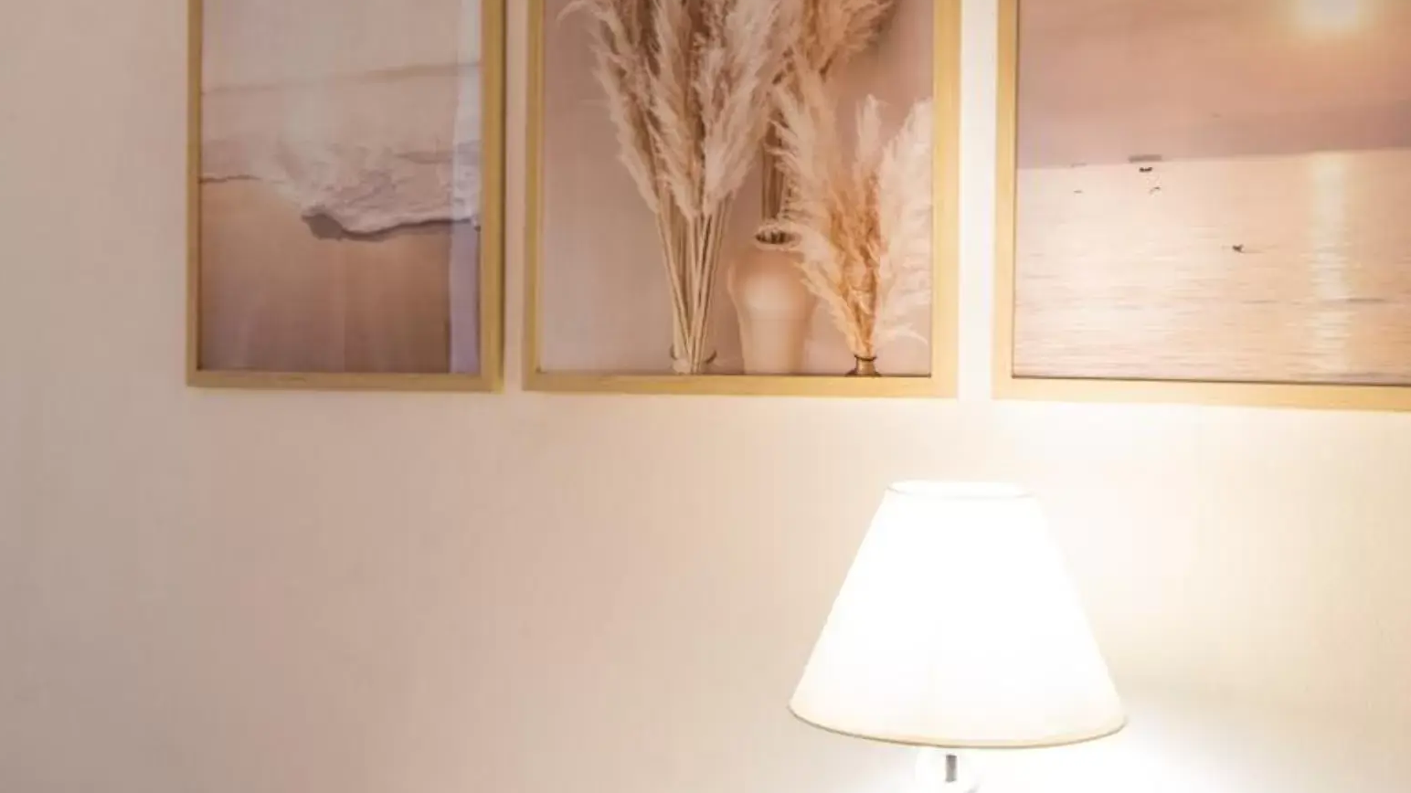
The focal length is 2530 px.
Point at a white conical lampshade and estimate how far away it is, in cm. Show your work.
Position in the image: (960, 630)
Opposite edges: (837, 600), (1105, 666)
Apparent size = √((1105 − 837)² + (666 − 600)²) = 276 px
Actual size ≈ 15.5 cm
Depth = focal length × actual size / apparent size = 2530 × 15.5 / 276 = 142.1 cm
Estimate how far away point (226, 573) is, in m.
2.070
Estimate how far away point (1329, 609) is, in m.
1.497
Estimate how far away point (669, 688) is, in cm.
177.7
